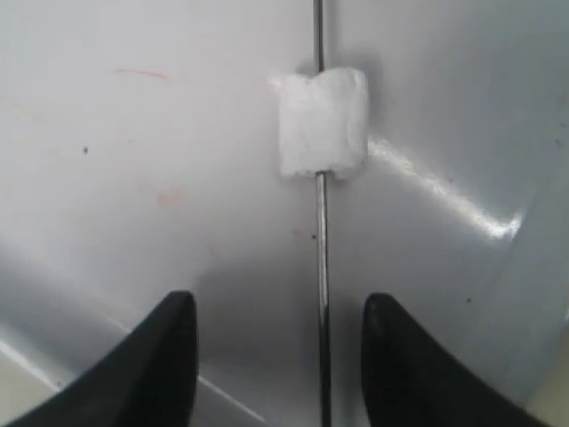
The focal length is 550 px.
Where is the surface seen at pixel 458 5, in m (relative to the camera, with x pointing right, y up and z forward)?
(0.046, 0.055, 0.144)

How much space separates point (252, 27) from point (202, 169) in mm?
39

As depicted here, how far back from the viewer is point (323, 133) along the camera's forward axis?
134 millimetres

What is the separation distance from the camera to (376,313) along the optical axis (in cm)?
10.7

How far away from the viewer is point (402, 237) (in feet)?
0.444

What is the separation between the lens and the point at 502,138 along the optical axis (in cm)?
14.0

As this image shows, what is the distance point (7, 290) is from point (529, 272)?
0.403ft

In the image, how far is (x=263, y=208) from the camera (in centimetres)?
13.4

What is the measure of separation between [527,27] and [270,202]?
8.3 centimetres

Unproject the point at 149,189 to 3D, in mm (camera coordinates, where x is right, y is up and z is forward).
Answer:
(-33, 6, 132)

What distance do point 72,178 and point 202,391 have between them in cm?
5.9

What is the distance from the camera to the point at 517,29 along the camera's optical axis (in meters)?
0.144

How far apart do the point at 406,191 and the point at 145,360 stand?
0.255 feet

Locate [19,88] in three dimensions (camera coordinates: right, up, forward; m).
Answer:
(-0.065, 0.031, 0.133)

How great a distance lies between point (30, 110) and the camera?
13.3 cm

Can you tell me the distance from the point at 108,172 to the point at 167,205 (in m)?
0.016

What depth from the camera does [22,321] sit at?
123mm

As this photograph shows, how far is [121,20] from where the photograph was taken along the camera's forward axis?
0.448 feet
